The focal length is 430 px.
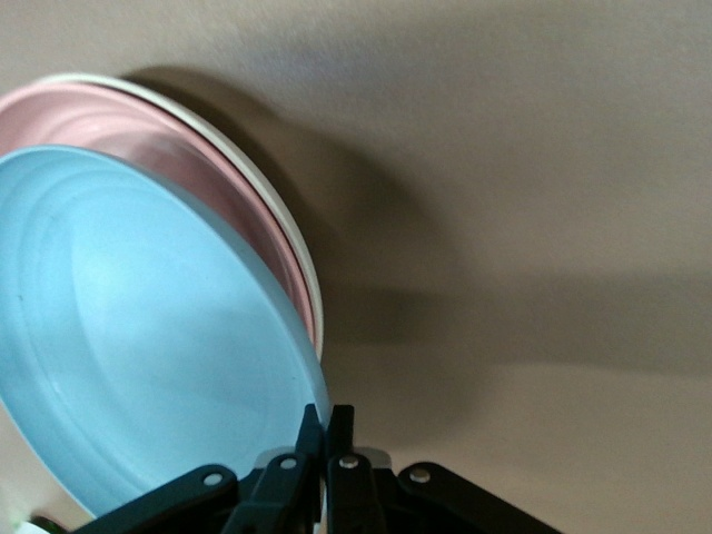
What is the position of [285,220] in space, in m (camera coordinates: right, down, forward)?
(-0.029, -0.019, 0.173)

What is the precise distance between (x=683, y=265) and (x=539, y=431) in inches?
4.00

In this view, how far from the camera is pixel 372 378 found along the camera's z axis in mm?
228

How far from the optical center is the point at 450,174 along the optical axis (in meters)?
0.16

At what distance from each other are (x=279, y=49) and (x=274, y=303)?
9.8 centimetres

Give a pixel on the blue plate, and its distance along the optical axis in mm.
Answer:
(145,334), 198 mm

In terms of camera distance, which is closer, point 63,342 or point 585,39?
point 585,39

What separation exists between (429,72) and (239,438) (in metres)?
0.17

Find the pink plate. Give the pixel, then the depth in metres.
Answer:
[168,139], 0.185 metres

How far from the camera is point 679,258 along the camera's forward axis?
147mm

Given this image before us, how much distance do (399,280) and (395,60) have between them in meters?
0.09

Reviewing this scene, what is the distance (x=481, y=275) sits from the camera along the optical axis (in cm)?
17.7

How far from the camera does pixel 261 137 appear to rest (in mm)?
183

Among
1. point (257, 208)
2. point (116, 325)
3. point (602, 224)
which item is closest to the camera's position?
point (602, 224)

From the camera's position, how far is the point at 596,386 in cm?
18.2

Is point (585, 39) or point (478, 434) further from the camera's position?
point (478, 434)

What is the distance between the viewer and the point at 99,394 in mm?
221

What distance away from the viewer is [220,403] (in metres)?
0.20

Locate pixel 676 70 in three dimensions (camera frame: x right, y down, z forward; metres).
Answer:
(0.092, -0.057, 0.123)
